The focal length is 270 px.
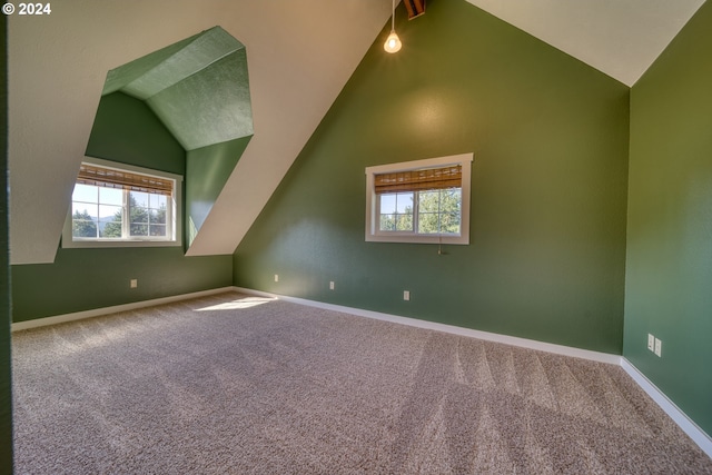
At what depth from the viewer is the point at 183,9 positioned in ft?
6.93

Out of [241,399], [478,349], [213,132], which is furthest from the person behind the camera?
[213,132]

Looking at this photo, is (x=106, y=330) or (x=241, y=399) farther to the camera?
(x=106, y=330)

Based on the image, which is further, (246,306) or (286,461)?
(246,306)

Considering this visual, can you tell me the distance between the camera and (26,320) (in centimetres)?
300

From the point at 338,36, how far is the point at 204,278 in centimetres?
423

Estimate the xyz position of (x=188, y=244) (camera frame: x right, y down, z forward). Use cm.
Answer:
(-274, 11, 436)

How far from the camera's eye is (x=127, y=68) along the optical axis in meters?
2.54

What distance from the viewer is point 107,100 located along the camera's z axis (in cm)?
346

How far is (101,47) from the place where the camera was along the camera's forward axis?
2.03 meters

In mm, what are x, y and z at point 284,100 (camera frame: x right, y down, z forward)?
(-904, -1723, 3354)

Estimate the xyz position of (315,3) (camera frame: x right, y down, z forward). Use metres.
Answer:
(-0.42, -2.42, 2.76)

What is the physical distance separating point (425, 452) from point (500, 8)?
12.3 feet

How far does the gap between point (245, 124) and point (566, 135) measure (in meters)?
3.54

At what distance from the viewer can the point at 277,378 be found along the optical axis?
208 cm

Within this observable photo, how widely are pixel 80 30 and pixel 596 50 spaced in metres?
3.96

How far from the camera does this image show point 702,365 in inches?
58.1

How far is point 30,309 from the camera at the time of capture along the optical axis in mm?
3039

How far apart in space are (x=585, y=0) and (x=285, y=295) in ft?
15.1

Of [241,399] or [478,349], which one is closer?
[241,399]

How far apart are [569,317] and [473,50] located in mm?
2893

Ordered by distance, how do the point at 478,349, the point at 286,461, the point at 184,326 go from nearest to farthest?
1. the point at 286,461
2. the point at 478,349
3. the point at 184,326

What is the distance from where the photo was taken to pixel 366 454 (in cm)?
139
